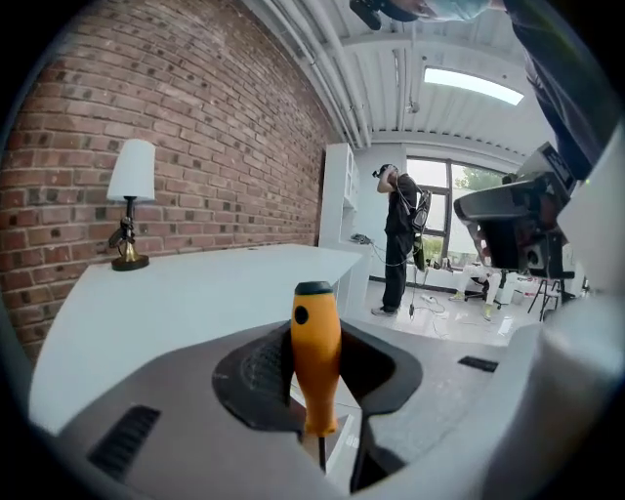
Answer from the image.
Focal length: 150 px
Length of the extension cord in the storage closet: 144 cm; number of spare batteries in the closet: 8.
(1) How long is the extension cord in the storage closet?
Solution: 144 cm
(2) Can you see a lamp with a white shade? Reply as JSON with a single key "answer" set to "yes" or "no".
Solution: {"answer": "yes"}
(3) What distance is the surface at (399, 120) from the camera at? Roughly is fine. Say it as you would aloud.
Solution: Six feet.
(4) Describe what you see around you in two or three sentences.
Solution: I'm in a bright room with a brick wall on the left, a white ceiling with a lit light fixture, and large windows at the back. A lamp stands on a white tabletop, and a person in dark clothes stands farther back in the room. In front of me, an orange-handled tool is between the jaws of my gripper.
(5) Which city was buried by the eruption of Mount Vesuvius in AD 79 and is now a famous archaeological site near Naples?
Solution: Pompeii was buried by that eruption.
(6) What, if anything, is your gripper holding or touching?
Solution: My gripper is holding a screwdriver with an orange handle.
